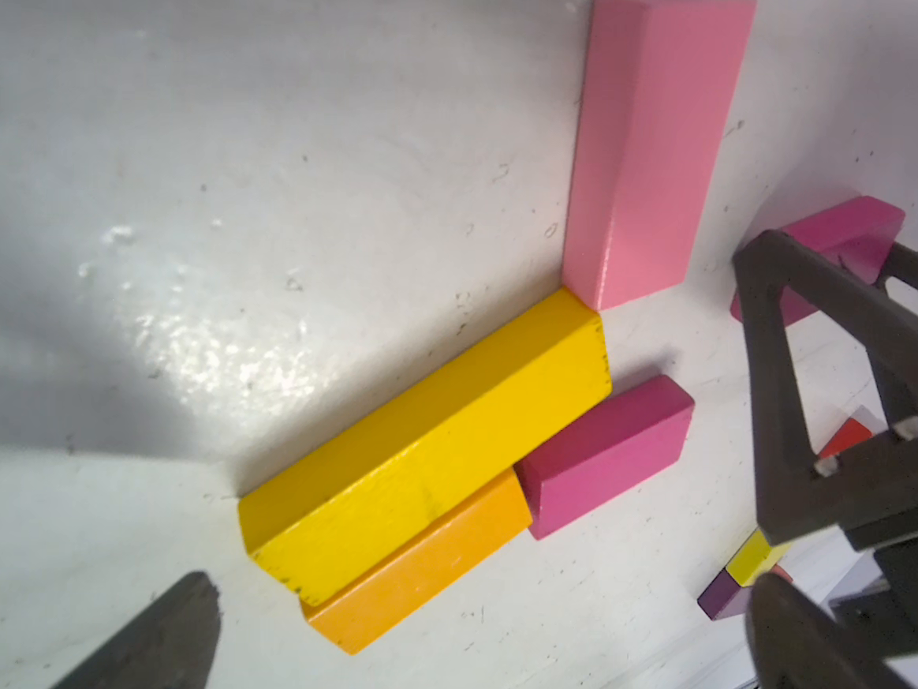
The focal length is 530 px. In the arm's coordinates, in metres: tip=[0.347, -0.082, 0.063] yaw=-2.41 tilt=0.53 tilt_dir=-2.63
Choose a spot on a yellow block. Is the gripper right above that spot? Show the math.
Yellow block: at (345, 507)
Where the gripper would land: (418, 470)
Gap right in the picture ≈ -0.016 m
Gap up in the picture ≈ -0.002 m
Picture right, in the arm's axes = (cos(yaw), sin(yaw)) = (cos(-2.41), sin(-2.41)) = (-0.744, -0.668)
Picture up, in the arm's axes = (-sin(yaw), cos(yaw)) = (0.668, -0.744)
Move = gap right * picture right + gap up * picture up = -0.016 * (-0.744, -0.668) + (-0.002) * (0.668, -0.744) = (0.011, 0.012) m
Goal = tip + move = (0.347, -0.082) + (0.011, 0.012) = (0.358, -0.070) m
Distance to move = sqrt(0.011^2 + 0.012^2) = 0.016 m
Lined up (within 0.02 m)? 0.016 < 0.02, so yes
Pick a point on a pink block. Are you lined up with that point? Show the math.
Pink block: at (671, 37)
Where the gripper would land: (418, 470)
Gap right in the picture ≈ 0.053 m
Gap up in the picture ≈ 0.080 m
Picture right, in the arm's axes = (cos(yaw), sin(yaw)) = (cos(-2.41), sin(-2.41)) = (-0.744, -0.668)
Picture up, in the arm's axes = (-sin(yaw), cos(yaw)) = (0.668, -0.744)
Move = gap right * picture right + gap up * picture up = 0.053 * (-0.744, -0.668) + 0.080 * (0.668, -0.744) = (0.014, -0.095) m
Goal = tip + move = (0.347, -0.082) + (0.014, -0.095) = (0.361, -0.177) m
Distance to move = sqrt(0.014^2 + (-0.095)^2) = 0.096 m
Lined up (within 0.02 m)? 0.096 >= 0.02, so no
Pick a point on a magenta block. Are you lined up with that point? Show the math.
Magenta block: at (856, 231)
Where the gripper would land: (418, 470)
Gap right in the picture ≈ 0.156 m
Gap up in the picture ≈ 0.018 m
Picture right, in the arm's axes = (cos(yaw), sin(yaw)) = (cos(-2.41), sin(-2.41)) = (-0.744, -0.668)
Picture up, in the arm's axes = (-sin(yaw), cos(yaw)) = (0.668, -0.744)
Move = gap right * picture right + gap up * picture up = 0.156 * (-0.744, -0.668) + 0.018 * (0.668, -0.744) = (-0.104, -0.118) m
Goal = tip + move = (0.347, -0.082) + (-0.104, -0.118) = (0.243, -0.200) m
Distance to move = sqrt((-0.104)^2 + (-0.118)^2) = 0.157 m
Lined up (within 0.02 m)? 0.157 >= 0.02, so no
